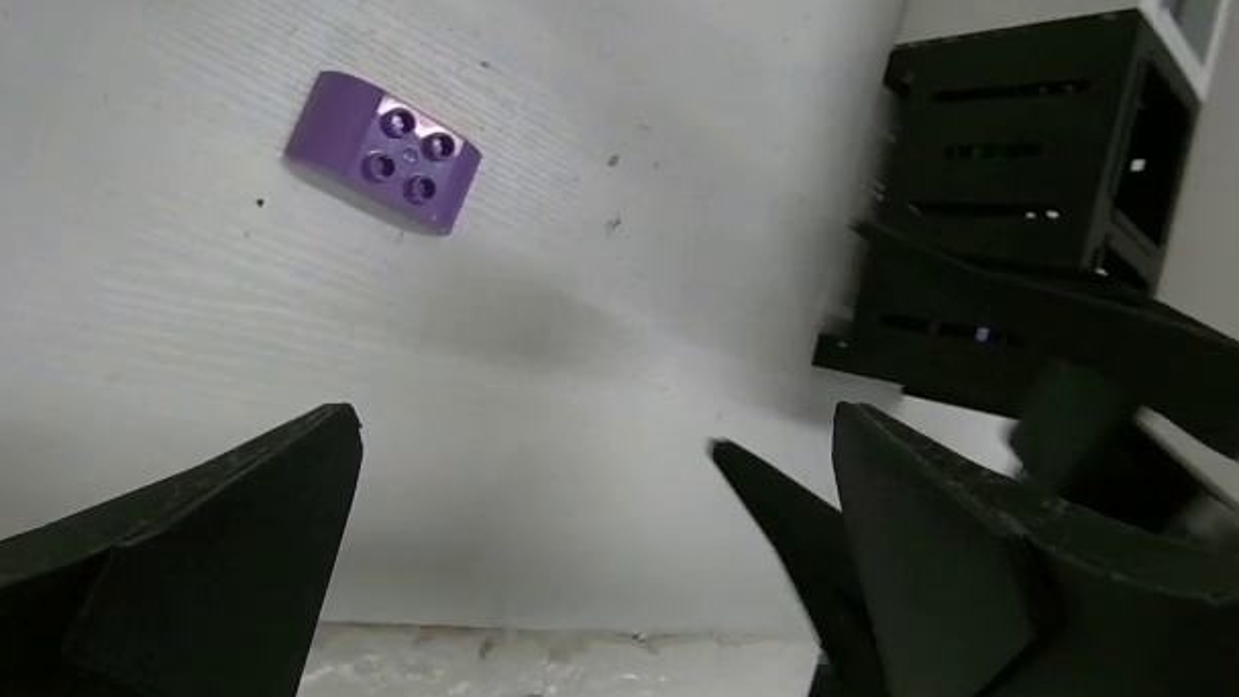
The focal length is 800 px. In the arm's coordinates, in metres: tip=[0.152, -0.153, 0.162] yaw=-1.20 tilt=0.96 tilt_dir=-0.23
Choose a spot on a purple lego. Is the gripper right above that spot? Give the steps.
Purple lego: at (382, 153)
Spot straight below the gripper: (315, 329)
Error right in the picture: about 0.018 m
Error up in the picture: about 0.057 m
Picture right, in the arm's axes = (cos(yaw), sin(yaw)) = (cos(-1.20), sin(-1.20)) = (0.362, -0.932)
Picture up, in the arm's axes = (-sin(yaw), cos(yaw)) = (0.932, 0.362)
Move = error right * picture right + error up * picture up = 0.018 * (0.362, -0.932) + 0.057 * (0.932, 0.362) = (0.060, 0.004) m
Goal = tip + move = (0.152, -0.153) + (0.060, 0.004) = (0.212, -0.149) m
Distance to move = sqrt(0.060^2 + 0.004^2) = 0.060 m
Lined up (within 0.02 m)? 0.060 >= 0.02, so no
